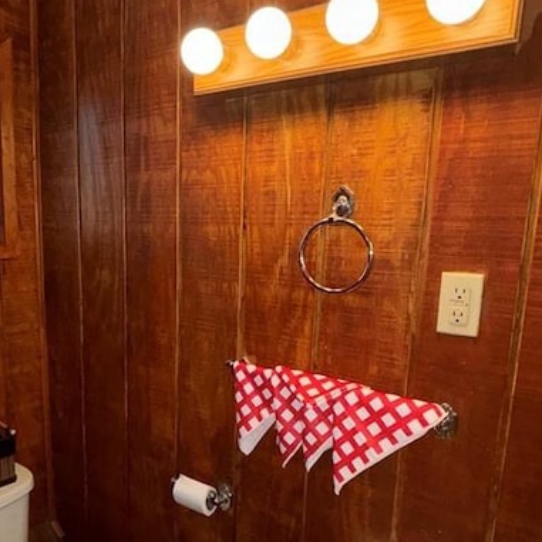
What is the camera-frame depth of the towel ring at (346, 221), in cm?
108.2
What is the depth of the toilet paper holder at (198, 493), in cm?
137.1
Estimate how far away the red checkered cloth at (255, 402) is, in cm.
124.6
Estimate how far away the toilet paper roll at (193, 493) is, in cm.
137.2
